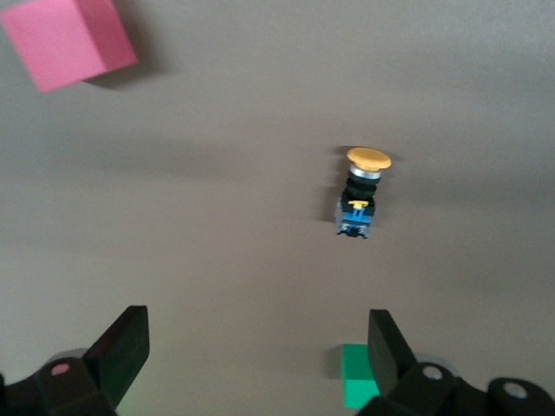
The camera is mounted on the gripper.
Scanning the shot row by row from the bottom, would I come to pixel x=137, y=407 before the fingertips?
yes

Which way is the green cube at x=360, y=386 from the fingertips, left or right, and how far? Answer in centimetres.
9.7 centimetres right

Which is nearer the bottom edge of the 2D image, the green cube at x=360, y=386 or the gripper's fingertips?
the green cube at x=360, y=386

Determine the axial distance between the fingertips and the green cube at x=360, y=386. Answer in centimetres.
about 23.8 centimetres

